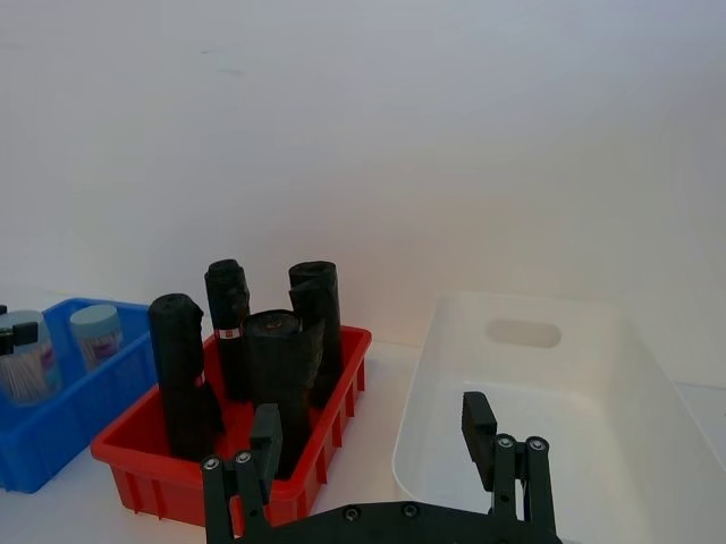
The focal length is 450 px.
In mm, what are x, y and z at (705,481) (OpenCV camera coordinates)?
(215, 131, 277)

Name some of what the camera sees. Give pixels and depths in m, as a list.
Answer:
- red bin (149, 469): 0.329 m
- white box (533, 387): 0.507 m

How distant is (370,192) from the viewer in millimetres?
552

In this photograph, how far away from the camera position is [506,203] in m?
0.509

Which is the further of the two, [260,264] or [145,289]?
[145,289]

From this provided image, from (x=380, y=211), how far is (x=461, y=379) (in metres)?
0.224

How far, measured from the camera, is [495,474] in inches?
5.36

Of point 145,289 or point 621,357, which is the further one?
point 145,289

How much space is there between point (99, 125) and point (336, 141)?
0.355 meters

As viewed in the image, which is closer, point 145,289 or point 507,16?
point 507,16

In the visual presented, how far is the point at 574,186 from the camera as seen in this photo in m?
0.481

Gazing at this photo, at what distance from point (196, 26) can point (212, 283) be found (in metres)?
0.326

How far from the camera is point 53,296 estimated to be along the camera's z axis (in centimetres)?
76.4

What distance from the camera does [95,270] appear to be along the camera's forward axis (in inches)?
29.06

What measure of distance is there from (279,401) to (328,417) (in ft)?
0.190

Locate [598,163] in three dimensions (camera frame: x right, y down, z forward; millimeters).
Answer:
(249, -114, 466)

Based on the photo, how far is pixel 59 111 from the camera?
0.636 metres

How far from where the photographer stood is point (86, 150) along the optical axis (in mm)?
648
